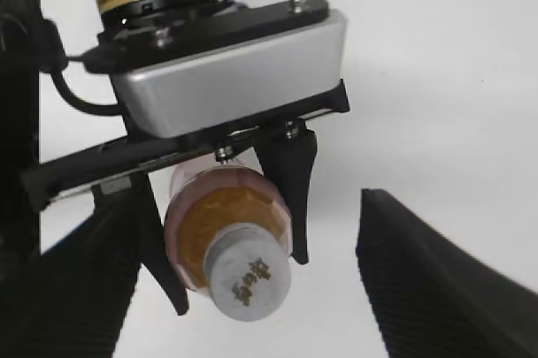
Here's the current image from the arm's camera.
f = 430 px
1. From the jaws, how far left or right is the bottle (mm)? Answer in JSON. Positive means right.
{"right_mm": -9}
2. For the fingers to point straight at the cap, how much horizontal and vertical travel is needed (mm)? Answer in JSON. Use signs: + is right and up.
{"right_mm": -2, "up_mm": -30}
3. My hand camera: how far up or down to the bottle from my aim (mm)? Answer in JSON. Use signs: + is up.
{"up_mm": -29}
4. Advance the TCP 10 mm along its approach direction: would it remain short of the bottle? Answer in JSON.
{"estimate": true}
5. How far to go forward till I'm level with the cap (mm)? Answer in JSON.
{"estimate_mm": 19}
